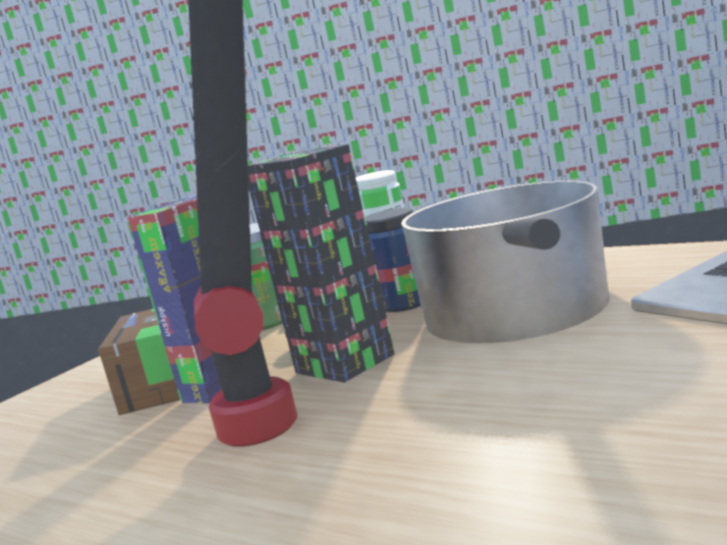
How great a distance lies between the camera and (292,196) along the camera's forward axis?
0.680 m

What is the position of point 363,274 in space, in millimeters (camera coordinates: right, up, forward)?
(0, -2, 725)

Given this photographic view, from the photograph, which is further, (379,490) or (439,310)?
(439,310)

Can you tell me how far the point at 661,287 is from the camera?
0.743 metres

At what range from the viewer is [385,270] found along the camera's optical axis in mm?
879

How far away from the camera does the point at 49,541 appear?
541 mm

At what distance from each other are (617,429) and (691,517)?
0.112 meters

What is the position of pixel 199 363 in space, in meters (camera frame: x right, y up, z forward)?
(-0.155, -0.087, 0.729)

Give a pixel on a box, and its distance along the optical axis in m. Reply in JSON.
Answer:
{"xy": [321, 262], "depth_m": 0.690}

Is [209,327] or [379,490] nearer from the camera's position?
[379,490]

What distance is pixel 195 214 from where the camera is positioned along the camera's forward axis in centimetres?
73.9

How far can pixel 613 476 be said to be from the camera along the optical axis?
0.464 metres

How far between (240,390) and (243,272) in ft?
0.317

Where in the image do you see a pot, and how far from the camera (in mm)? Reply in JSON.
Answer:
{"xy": [502, 275], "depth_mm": 706}

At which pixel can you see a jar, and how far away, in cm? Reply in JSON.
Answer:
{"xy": [393, 259], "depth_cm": 87.4}

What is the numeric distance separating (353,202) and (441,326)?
156 millimetres

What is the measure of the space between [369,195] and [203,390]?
42.8 cm

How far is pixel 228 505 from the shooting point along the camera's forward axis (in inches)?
21.08

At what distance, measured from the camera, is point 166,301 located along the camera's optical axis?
72.2 centimetres

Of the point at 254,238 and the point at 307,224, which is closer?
the point at 307,224
